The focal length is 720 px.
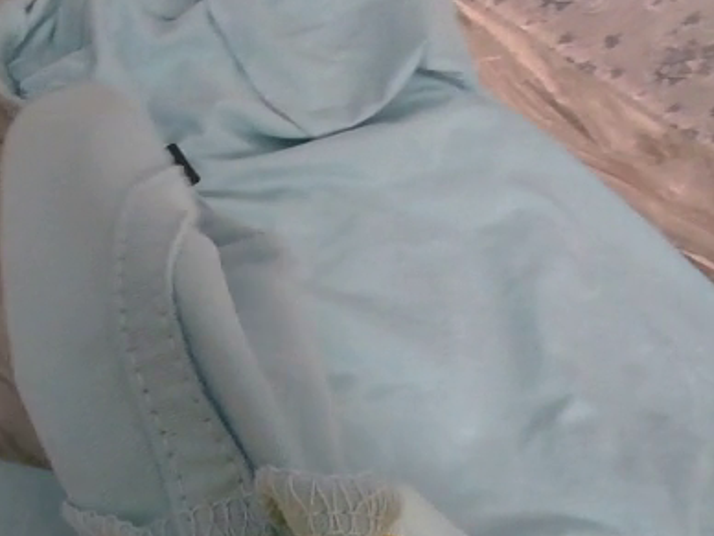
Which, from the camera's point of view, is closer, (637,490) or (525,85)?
(637,490)

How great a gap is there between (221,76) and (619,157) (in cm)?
30.3

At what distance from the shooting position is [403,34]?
0.404 metres

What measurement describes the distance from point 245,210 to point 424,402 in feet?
0.393

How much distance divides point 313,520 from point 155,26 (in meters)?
0.303

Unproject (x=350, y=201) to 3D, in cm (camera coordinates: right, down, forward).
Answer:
(-0.3, -3.2, 35.7)

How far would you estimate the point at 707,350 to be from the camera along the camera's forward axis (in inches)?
17.22

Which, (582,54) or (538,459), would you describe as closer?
(538,459)

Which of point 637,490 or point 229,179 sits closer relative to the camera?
point 229,179

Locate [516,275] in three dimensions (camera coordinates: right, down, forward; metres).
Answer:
(0.085, 0.004, 0.390)

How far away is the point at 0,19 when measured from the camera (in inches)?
12.01

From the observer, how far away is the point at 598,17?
0.528 meters

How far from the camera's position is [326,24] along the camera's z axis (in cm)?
39.3

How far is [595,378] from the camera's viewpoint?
38.7cm

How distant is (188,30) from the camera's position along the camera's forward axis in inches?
13.49

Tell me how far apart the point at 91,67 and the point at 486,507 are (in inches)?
10.10

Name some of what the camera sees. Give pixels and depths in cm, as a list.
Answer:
- inside-out t-shirt (479,288): 37.5 cm

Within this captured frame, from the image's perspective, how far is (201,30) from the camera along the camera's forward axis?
34.8 cm
